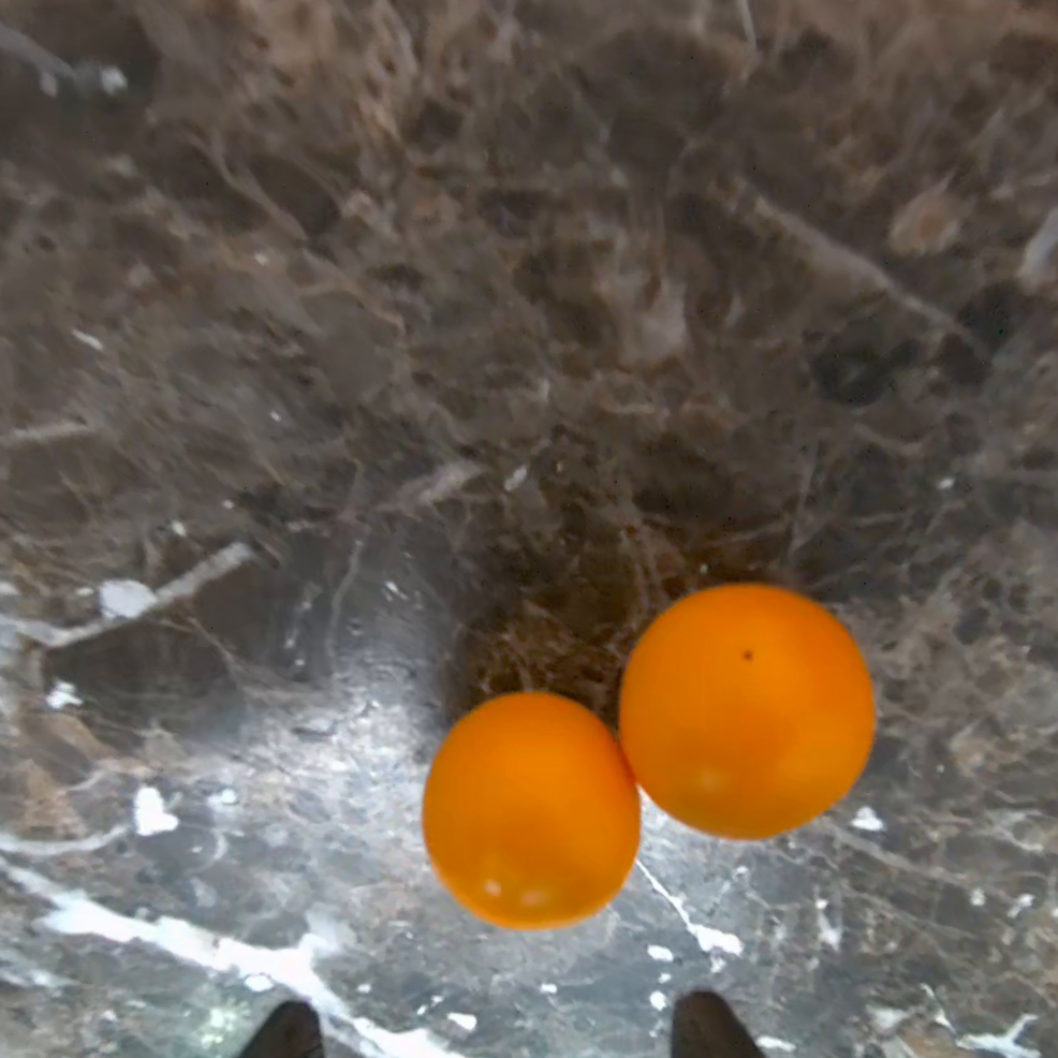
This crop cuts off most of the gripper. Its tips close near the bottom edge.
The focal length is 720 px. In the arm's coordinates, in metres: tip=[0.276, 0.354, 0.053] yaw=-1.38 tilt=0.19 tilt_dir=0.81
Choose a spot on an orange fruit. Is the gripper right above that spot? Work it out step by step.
Orange fruit: at (748, 686)
Going straight down, the gripper lands at: (525, 856)
Error right in the picture ≈ 0.030 m
Error up in the picture ≈ 0.043 m
Picture right, in the arm's axes = (cos(yaw), sin(yaw)) = (cos(-1.38), sin(-1.38)) = (0.190, -0.982)
Picture up, in the arm's axes = (-sin(yaw), cos(yaw)) = (0.982, 0.190)
Move = error right · picture right + error up · picture up = 0.030 · (0.190, -0.982) + 0.043 · (0.982, 0.190) = (0.048, -0.021) m
Goal = tip + move = (0.276, 0.354) + (0.048, -0.021) = (0.324, 0.333) m
Length of the move = √(0.048² + (-0.021)²) = 0.052 m
Lined up (within 0.02 m)? 0.052 ≥ 0.02, so no
